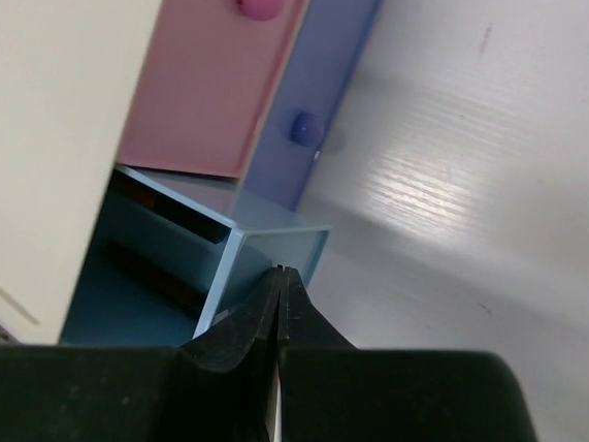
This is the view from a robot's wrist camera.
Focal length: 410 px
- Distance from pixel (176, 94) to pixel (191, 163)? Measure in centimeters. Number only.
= 3.1
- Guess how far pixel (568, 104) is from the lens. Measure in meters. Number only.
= 0.212
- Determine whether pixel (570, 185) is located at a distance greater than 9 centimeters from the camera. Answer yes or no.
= yes
